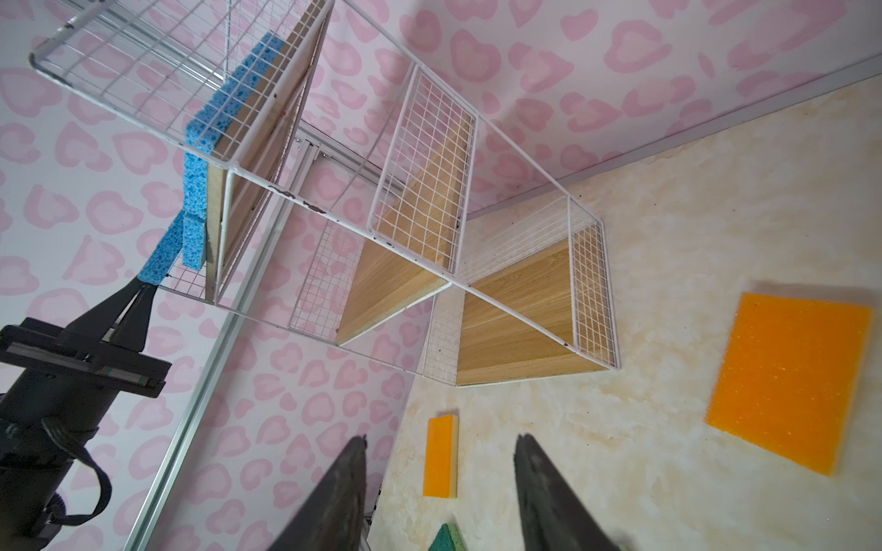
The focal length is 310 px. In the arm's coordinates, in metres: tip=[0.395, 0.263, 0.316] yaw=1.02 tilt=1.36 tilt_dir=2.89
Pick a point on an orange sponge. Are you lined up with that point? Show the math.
Orange sponge: at (788, 373)
Going straight down, the gripper lands at: (772, 519)
Error right in the image ≈ 0.061 m
Error up in the image ≈ 0.078 m
Image right, in the arm's axes = (cos(yaw), sin(yaw)) = (cos(1.02), sin(1.02)) = (0.523, 0.852)
Image up, in the arm's axes = (-sin(yaw), cos(yaw)) = (-0.852, 0.523)
Move = error right · image right + error up · image up = 0.061 · (0.523, 0.852) + 0.078 · (-0.852, 0.523) = (-0.035, 0.093) m
Goal = tip + move = (0.395, 0.263) + (-0.035, 0.093) = (0.360, 0.356) m
Length of the move = √((-0.035)² + 0.093²) = 0.099 m
Lined up (within 0.02 m)? 0.099 ≥ 0.02, so no
